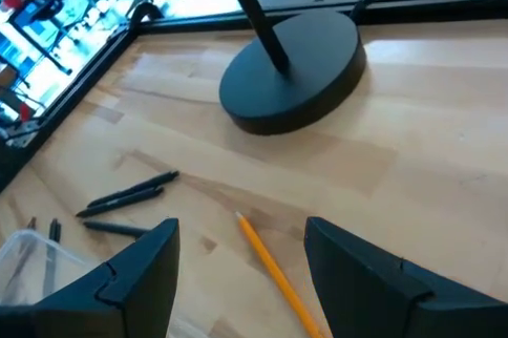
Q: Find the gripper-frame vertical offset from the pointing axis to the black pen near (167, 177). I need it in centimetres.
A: 8 centimetres down
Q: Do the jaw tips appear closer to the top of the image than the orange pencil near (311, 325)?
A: yes
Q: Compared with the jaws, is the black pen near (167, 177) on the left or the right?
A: left
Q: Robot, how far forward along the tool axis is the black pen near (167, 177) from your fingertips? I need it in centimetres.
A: 26 centimetres
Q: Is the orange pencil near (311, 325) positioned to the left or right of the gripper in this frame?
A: right
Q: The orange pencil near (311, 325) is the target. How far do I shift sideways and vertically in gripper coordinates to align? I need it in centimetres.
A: 5 centimetres to the right / 11 centimetres down
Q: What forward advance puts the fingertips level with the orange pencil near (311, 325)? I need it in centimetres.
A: 7 centimetres
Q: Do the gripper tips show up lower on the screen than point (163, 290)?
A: no
